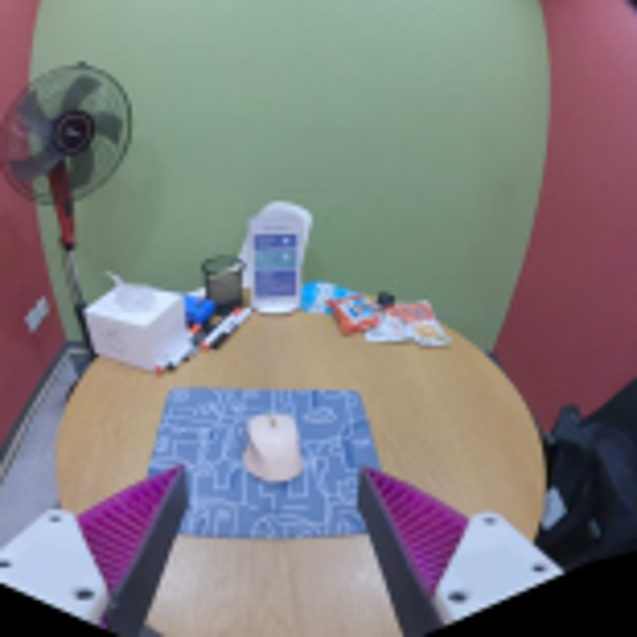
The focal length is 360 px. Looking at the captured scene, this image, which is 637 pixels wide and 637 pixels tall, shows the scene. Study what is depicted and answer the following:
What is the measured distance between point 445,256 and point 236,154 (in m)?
1.045

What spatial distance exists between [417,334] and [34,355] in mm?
1630

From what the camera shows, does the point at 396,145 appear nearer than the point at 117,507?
No

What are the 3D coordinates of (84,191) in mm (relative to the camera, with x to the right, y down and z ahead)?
(-720, -421, 908)

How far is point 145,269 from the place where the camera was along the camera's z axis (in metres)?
1.468

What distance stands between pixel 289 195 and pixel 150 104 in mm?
689

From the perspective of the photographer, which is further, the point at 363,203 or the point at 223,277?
the point at 363,203

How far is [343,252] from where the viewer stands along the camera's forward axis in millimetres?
1571

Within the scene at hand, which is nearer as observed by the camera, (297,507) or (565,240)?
(297,507)

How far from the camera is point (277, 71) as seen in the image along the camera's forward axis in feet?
3.704

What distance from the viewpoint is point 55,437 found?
3.816 ft

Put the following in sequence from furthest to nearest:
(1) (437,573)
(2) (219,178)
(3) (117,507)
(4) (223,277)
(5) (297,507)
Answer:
(2) (219,178)
(4) (223,277)
(5) (297,507)
(3) (117,507)
(1) (437,573)

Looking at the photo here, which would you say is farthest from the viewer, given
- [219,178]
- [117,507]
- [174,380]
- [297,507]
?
[219,178]

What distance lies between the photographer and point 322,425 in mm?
497

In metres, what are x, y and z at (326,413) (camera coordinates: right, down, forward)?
(0.014, 0.139, 0.521)

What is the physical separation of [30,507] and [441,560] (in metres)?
1.449

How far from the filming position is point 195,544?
0.320m

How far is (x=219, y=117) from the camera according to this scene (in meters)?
1.193

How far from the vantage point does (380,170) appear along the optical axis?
1394 millimetres

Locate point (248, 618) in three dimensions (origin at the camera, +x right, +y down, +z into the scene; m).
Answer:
(-0.057, 0.294, 0.255)

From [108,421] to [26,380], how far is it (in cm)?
127.6

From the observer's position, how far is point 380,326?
2.442ft

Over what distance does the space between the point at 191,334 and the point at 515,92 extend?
5.658ft
